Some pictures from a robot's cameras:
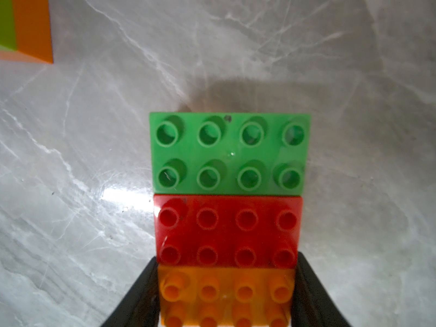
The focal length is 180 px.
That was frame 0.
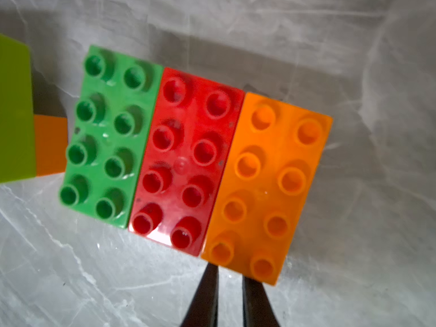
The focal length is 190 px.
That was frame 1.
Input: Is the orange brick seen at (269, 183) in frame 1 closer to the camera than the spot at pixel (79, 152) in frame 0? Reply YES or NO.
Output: YES
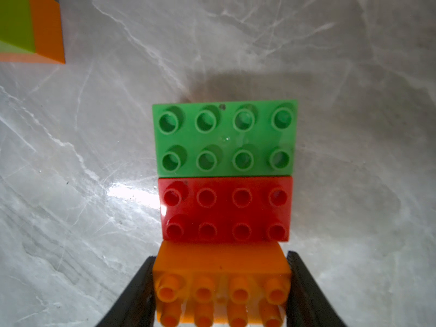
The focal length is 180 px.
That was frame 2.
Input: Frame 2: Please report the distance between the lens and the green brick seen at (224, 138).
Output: 0.082 m
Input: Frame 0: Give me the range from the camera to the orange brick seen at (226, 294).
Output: 0.082 m
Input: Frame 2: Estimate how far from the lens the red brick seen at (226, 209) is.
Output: 0.087 m
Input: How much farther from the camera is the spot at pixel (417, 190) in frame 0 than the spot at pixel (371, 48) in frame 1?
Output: 0.025 m
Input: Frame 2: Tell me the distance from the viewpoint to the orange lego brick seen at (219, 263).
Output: 0.084 m
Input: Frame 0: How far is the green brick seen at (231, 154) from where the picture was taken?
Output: 0.072 m
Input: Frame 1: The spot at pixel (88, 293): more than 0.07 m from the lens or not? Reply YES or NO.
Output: YES
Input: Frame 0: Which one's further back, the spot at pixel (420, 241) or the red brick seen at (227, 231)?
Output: the spot at pixel (420, 241)
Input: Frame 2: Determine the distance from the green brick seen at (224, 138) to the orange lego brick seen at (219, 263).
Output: 0.053 m
